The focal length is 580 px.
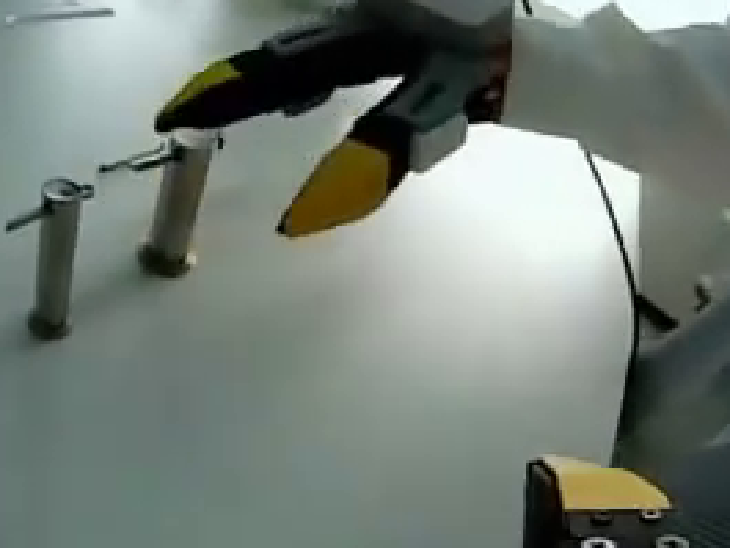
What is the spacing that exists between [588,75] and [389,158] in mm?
160

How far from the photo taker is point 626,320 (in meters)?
0.415

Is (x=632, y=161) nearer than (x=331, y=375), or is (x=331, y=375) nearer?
(x=331, y=375)

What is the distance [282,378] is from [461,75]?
15.9cm

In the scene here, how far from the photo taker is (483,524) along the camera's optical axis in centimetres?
21.9

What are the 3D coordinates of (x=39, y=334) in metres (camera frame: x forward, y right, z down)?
(0.198, -0.122, 0.026)

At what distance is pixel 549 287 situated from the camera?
40.3cm

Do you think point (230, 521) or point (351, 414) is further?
point (351, 414)

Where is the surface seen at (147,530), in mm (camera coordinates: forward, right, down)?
(162, -63, 82)

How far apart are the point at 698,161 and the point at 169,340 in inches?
12.34

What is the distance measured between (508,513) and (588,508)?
0.485 ft

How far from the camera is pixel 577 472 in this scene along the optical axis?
0.353ft

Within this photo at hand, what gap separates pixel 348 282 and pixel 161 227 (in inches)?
4.22

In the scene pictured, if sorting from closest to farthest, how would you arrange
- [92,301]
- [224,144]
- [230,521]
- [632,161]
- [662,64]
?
[230,521], [92,301], [662,64], [632,161], [224,144]

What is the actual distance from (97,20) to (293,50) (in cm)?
36.3

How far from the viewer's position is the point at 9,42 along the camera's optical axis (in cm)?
38.9

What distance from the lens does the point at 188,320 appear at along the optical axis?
24.0 centimetres

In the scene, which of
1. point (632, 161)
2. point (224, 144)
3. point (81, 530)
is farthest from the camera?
point (224, 144)

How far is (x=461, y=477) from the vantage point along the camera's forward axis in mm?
235

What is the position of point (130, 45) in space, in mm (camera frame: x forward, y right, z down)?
(469, -205, -209)

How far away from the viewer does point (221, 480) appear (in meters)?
0.188

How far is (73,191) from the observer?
0.174m

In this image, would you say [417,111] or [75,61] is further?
[75,61]
